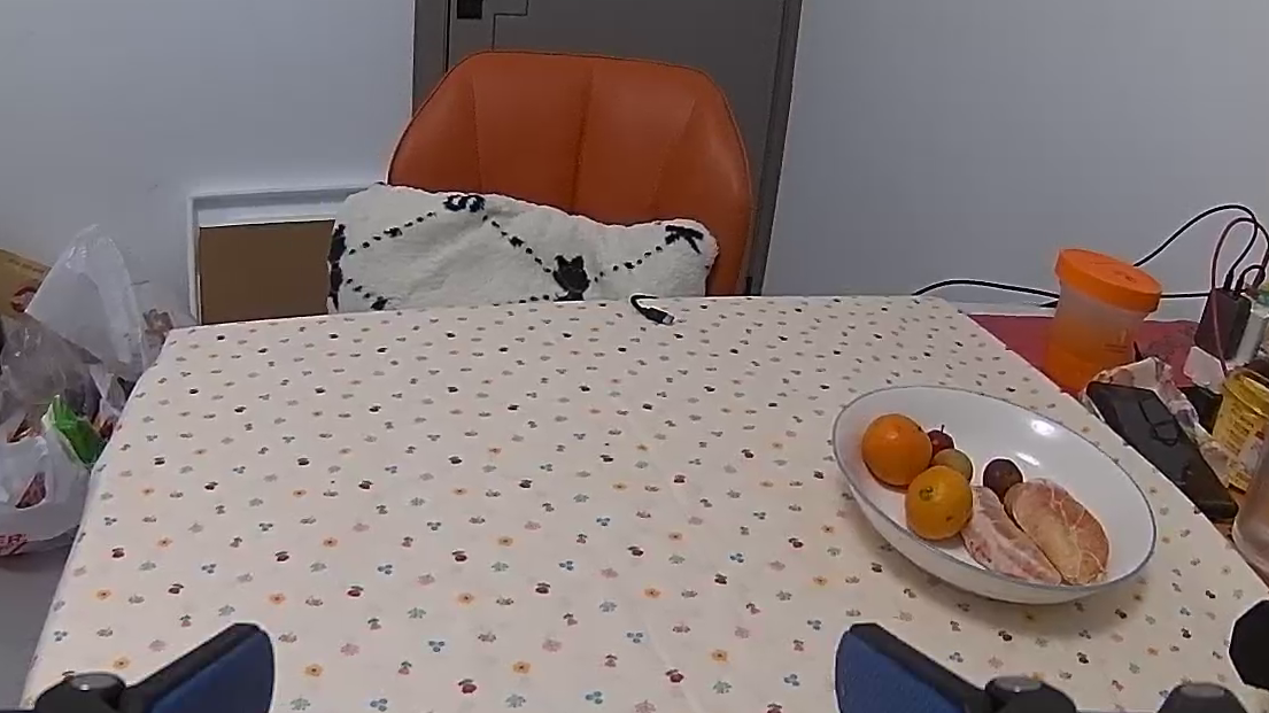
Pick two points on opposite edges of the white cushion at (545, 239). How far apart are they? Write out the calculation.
Actual span ~ 46.6 cm
Opposite edges: (332, 250), (708, 232)
Apparent span = sqrt((708 - 332)**2 + (250 - 232)**2) = 376 px
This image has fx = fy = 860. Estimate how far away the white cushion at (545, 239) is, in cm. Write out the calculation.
Distance from the camera = focal length * actual span / apparent span = 860 * 46.6 / 376 = 106.6 cm
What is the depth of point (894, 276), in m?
1.611
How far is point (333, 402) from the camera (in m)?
0.546
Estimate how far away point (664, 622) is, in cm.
38.9
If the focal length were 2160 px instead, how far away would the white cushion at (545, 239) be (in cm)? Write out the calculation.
Distance from the camera = focal length * actual span / apparent span = 2160 * 46.6 / 376 = 267.7 cm
